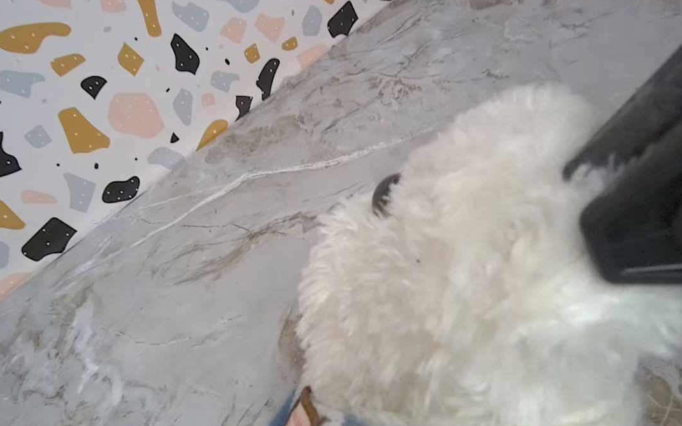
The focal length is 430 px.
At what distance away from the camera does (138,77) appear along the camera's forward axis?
562mm

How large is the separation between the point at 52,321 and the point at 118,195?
0.19 metres

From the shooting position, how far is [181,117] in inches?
23.73

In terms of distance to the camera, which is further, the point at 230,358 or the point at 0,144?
the point at 0,144

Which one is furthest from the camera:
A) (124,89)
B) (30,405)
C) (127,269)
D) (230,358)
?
(124,89)

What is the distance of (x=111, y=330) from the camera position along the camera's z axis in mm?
393

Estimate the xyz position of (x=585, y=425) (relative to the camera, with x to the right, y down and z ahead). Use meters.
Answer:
(0.051, 0.042, 0.082)

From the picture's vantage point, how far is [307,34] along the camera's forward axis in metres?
0.68

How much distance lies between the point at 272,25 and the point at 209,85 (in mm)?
119

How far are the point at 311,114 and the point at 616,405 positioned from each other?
49.8cm

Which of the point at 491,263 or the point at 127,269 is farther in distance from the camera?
the point at 127,269

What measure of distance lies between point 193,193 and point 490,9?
42.8cm

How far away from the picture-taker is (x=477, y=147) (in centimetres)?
10.8

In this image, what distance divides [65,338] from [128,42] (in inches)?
12.67

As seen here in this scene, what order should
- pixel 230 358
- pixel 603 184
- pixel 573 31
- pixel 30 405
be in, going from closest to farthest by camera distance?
pixel 603 184, pixel 230 358, pixel 30 405, pixel 573 31

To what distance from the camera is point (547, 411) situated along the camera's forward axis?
0.08 metres

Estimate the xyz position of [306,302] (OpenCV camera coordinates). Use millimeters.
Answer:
(-11, 29, 140)

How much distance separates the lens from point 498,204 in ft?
0.31

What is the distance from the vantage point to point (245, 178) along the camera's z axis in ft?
1.63

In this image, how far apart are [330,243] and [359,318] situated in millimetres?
30

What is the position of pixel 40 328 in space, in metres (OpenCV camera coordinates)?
(-0.298, 0.110, 0.428)

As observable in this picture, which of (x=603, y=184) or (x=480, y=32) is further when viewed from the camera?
(x=480, y=32)

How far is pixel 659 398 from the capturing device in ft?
0.70
